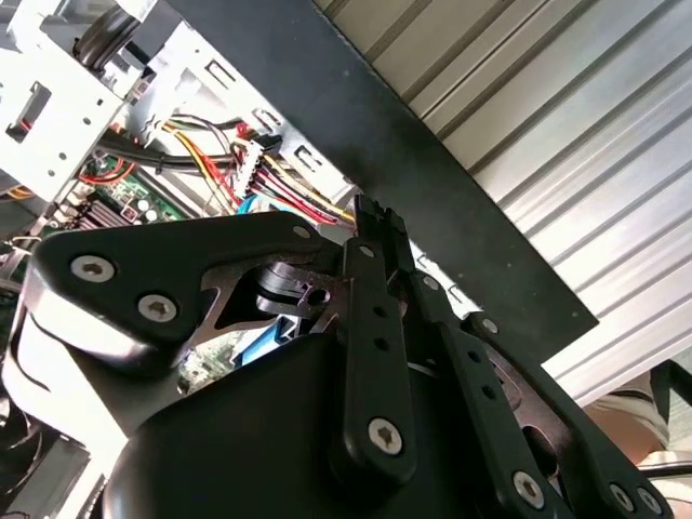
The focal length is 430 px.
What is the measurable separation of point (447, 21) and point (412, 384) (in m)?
0.29

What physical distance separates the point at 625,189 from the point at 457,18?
0.653ft

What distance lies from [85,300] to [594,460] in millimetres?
100

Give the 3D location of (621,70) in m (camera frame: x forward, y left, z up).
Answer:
(0.312, -0.204, 0.138)

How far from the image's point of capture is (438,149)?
0.16 metres

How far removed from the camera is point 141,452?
55 millimetres

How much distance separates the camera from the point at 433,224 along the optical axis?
177 millimetres

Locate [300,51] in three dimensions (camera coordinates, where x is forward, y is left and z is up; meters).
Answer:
(0.149, 0.016, 0.072)

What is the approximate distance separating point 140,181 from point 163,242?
28.9 cm

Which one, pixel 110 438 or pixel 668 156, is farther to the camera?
pixel 668 156

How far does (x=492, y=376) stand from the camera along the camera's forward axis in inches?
3.59

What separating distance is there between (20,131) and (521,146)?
0.32 m

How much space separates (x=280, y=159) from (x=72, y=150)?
3.43 inches

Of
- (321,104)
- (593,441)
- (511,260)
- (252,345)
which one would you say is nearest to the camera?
(593,441)

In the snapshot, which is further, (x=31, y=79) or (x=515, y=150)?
(x=515, y=150)

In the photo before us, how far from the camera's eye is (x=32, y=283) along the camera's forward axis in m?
0.07

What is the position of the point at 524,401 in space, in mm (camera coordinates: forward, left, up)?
(108, -46, -37)

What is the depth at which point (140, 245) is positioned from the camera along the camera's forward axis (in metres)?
0.08

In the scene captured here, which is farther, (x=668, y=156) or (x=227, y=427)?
(x=668, y=156)

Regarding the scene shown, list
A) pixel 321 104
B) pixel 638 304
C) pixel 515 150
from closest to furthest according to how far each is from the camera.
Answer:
pixel 321 104 < pixel 515 150 < pixel 638 304

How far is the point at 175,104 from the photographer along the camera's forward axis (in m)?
0.27

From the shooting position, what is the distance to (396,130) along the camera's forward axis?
0.16 metres

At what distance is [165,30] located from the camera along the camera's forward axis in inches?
5.92
